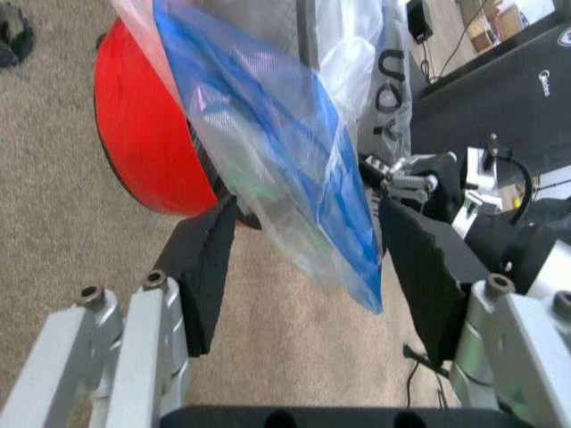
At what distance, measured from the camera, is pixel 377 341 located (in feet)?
2.713

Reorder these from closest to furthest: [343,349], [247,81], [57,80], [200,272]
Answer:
1. [200,272]
2. [247,81]
3. [57,80]
4. [343,349]

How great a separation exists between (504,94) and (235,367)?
0.681 meters

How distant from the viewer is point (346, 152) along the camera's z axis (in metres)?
0.139

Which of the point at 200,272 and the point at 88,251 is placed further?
the point at 88,251

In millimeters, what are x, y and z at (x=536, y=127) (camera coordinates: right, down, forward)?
(501, -131, 569)

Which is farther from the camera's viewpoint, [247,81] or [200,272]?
[247,81]

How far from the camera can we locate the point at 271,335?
579 mm

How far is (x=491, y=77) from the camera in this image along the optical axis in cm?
63.3

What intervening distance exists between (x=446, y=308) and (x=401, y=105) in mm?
246

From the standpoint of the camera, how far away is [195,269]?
8.6cm

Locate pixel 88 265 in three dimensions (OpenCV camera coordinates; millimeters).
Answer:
(-261, 50, 387)

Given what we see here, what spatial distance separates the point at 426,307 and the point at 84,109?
1.606ft

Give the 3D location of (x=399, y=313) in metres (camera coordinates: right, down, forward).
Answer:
(0.380, 0.240, 0.945)

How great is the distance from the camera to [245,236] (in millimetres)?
593

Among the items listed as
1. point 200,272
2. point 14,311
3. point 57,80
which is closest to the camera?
point 200,272

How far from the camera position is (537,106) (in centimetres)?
56.7

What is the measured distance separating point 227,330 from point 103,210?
244mm

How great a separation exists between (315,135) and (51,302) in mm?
388

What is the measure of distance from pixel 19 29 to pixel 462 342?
1.785 ft

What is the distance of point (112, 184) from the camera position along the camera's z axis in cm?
42.9

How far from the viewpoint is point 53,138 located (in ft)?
1.269

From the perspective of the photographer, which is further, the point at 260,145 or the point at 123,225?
the point at 123,225
